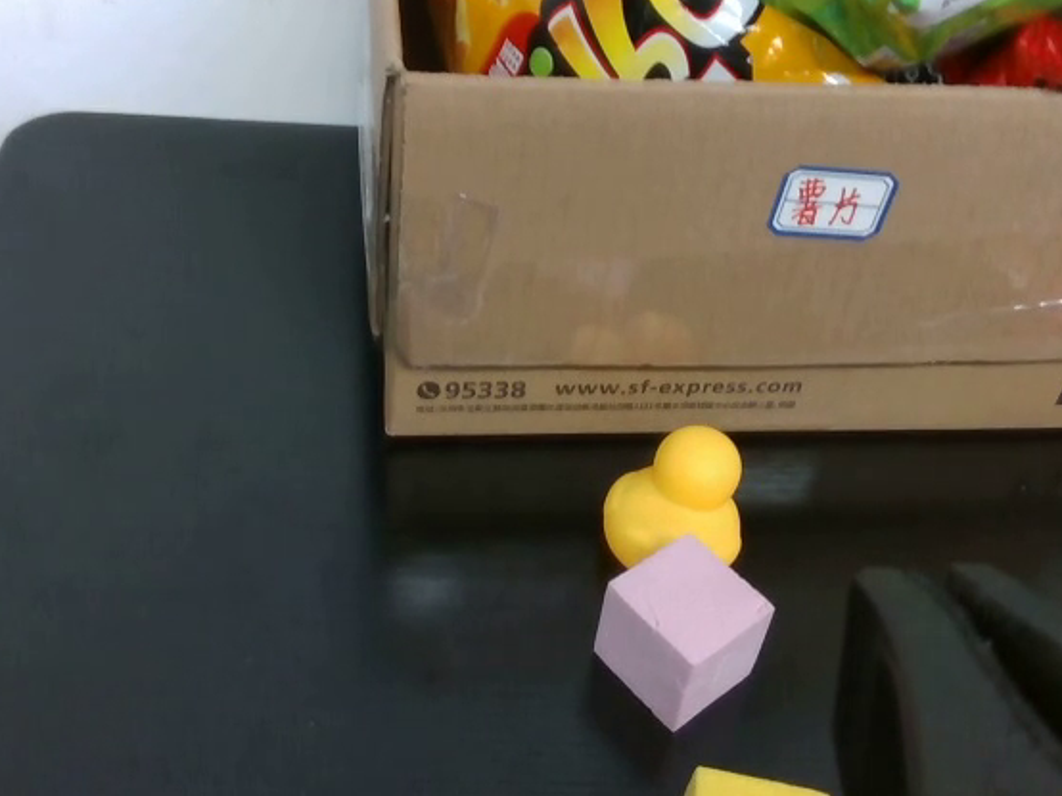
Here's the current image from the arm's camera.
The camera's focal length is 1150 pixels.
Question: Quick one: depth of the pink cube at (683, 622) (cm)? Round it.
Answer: around 35 centimeters

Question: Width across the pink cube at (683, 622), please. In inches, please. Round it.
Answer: around 2 inches

